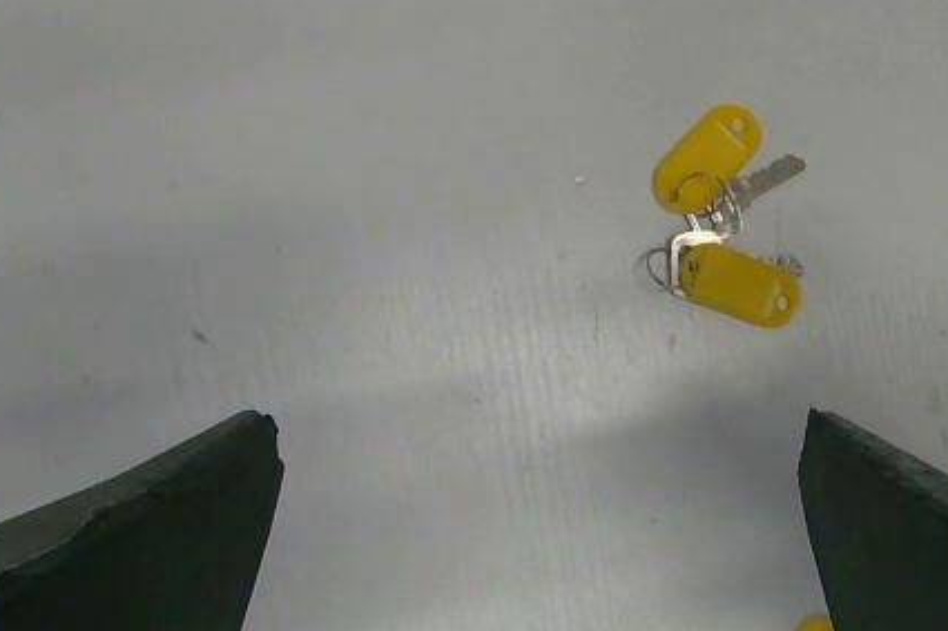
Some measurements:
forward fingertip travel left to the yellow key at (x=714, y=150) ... 16.7 cm
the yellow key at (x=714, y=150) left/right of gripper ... right
